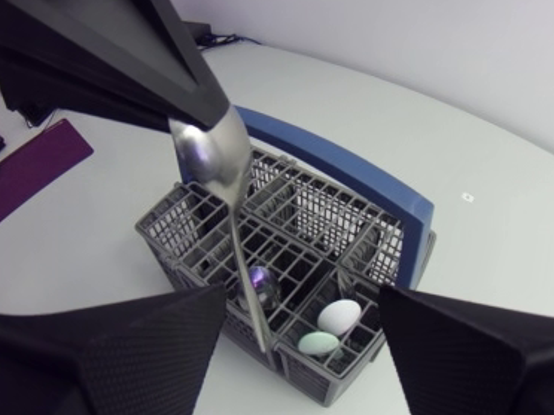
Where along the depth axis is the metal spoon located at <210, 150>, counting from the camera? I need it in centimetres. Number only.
9.1

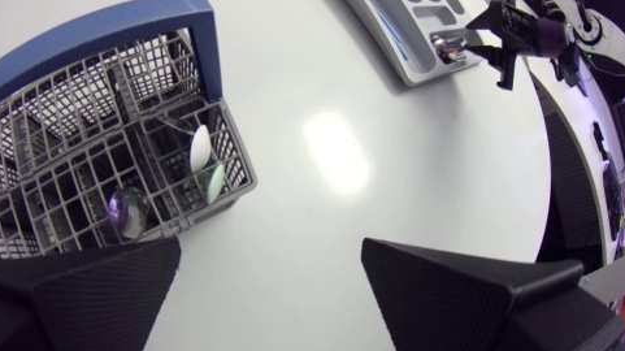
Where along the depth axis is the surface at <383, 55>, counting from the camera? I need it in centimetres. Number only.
41.1

